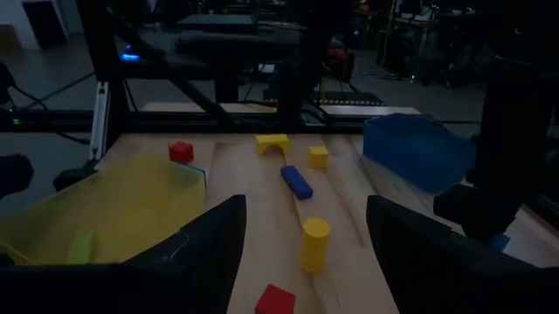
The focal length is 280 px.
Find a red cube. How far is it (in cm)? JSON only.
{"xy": [181, 149], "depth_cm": 49.6}
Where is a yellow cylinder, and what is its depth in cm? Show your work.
Pixel: (315, 227)
Edge pixels: (312, 271), (317, 218)
Span in pixels = sqrt((317 - 312)^2 + (271 - 218)^2) = 53 px
Physical span ≈ 6.3 cm
Depth = focal length * physical span / span in pixels = 280 * 6.3 / 53 = 33.3 cm
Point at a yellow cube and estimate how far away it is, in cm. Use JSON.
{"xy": [317, 151], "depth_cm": 52.4}
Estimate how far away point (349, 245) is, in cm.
36.9
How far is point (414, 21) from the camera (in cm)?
446.2
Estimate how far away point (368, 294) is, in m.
0.309
